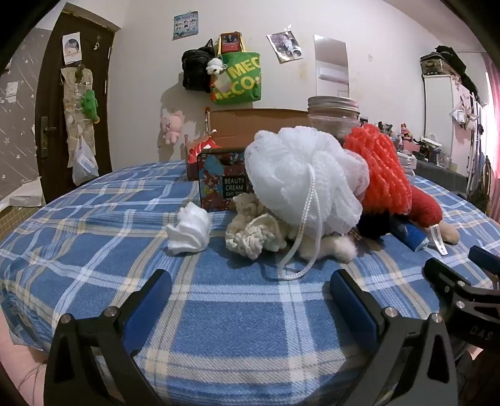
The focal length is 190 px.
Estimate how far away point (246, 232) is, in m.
0.121
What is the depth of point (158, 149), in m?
1.345
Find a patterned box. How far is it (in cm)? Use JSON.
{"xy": [222, 179], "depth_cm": 17.6}
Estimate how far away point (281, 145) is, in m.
0.119
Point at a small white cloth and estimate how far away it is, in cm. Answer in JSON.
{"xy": [190, 236], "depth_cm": 13.0}
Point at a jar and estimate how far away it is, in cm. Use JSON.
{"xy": [332, 114], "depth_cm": 15.2}
